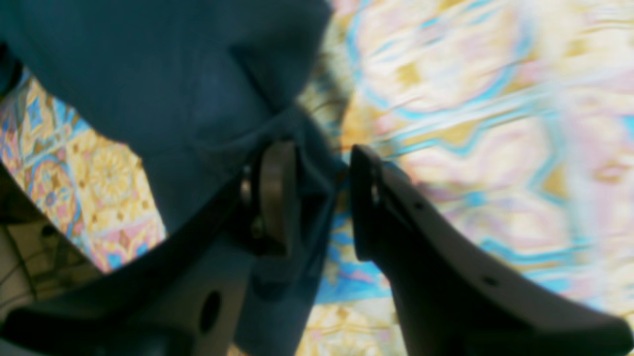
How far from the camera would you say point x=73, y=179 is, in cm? 25.3
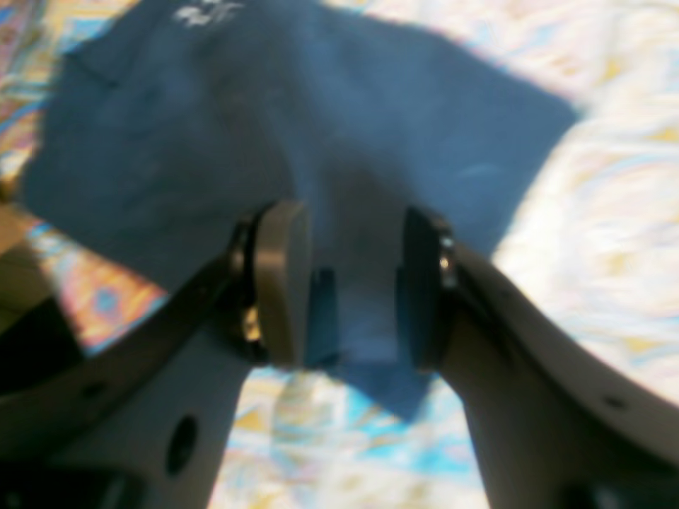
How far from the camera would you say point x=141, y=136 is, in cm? 21.8
